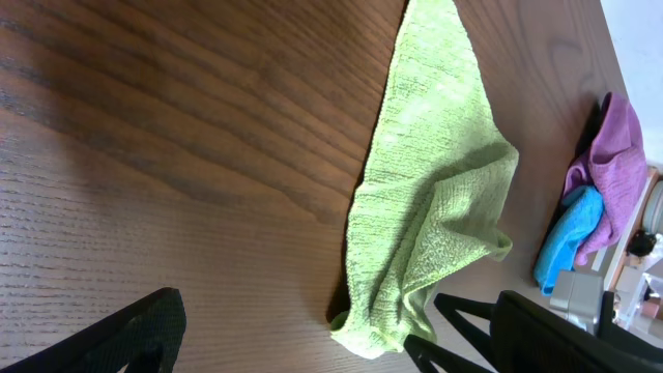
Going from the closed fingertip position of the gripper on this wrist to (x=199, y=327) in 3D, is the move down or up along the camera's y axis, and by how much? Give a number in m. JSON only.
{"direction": "down", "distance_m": 0.045}

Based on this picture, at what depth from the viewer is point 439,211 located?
26.3 centimetres

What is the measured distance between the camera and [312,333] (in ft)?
0.819

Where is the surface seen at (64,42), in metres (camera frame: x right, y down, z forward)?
(-0.097, -0.052, 0.120)

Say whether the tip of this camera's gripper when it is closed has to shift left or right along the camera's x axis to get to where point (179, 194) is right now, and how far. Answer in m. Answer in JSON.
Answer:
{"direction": "left", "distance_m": 0.073}

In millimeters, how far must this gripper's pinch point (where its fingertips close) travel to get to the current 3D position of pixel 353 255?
150

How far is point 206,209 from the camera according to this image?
172 mm

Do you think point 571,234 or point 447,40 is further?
point 571,234

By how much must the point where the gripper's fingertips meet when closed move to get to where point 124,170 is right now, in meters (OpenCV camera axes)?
(-0.089, -0.041, 0.048)

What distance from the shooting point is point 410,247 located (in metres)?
0.268

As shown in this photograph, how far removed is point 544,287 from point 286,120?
1.821 feet

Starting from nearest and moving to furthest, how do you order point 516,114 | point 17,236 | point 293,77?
1. point 17,236
2. point 293,77
3. point 516,114

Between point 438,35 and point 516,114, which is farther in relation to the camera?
point 516,114

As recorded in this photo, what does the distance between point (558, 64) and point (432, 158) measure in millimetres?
256

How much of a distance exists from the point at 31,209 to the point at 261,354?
6.15 inches

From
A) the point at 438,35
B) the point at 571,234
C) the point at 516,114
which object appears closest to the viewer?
the point at 438,35

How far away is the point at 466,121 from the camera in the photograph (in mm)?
286

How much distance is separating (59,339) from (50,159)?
3.15 inches

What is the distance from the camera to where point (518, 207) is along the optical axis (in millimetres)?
440

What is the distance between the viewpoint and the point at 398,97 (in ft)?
0.768

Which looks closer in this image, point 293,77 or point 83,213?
point 83,213

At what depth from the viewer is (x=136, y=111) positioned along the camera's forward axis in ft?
0.458

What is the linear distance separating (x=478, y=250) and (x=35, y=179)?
0.888 feet

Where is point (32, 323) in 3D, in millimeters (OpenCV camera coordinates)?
(-124, 56, 137)

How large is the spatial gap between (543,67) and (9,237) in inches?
18.10

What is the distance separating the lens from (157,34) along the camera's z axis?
0.137 metres

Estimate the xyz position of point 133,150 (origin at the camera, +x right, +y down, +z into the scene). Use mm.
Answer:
(-86, -16, 143)
